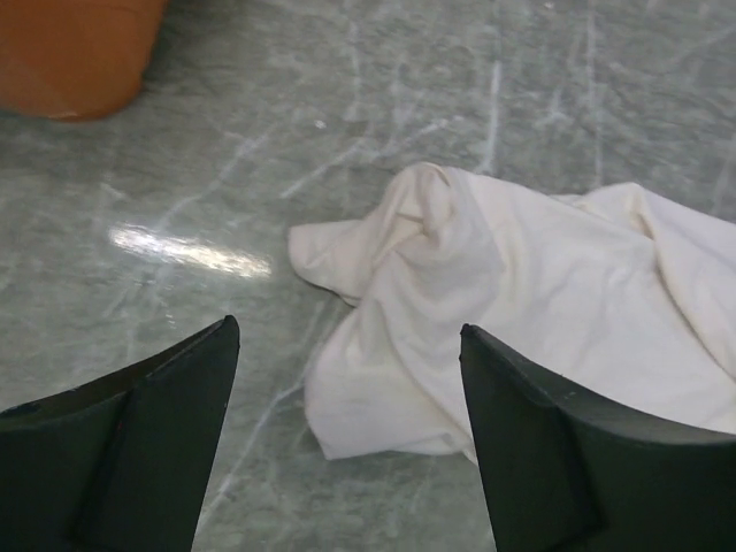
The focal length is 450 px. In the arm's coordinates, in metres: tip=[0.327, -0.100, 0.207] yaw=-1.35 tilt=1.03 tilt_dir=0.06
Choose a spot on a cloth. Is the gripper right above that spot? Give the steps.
Cloth: pixel (606, 284)
Where the gripper would land: (295, 333)
Gap right in the picture ≈ 0.274 m
Gap up in the picture ≈ 0.046 m
Picture right, in the arm's axes = (cos(yaw), sin(yaw)) = (cos(-1.35), sin(-1.35)) = (0.219, -0.976)
Picture up, in the arm's axes = (-sin(yaw), cos(yaw)) = (0.976, 0.219)
Move = gap right × picture right + gap up × picture up = 0.274 × (0.219, -0.976) + 0.046 × (0.976, 0.219) = (0.105, -0.257) m
New position = tip + move = (0.327, -0.100) + (0.105, -0.257) = (0.432, -0.357) m
Length of the move = √(0.105² + (-0.257)²) = 0.278 m
Lined up (within 0.02 m)? 0.278 ≥ 0.02, so no
